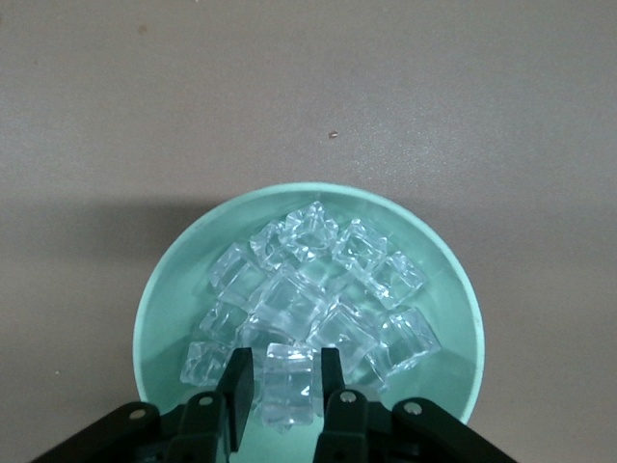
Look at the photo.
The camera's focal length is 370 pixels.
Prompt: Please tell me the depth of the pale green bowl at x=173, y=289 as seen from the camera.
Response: 0.153 meters

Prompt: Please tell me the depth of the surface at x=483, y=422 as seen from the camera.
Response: 0.200 meters

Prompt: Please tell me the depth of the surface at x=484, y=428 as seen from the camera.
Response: 0.201 meters

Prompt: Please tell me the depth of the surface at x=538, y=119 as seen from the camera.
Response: 0.183 meters

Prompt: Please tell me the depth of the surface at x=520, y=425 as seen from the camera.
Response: 0.201 meters

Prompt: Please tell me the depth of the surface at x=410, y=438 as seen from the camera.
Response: 0.102 meters

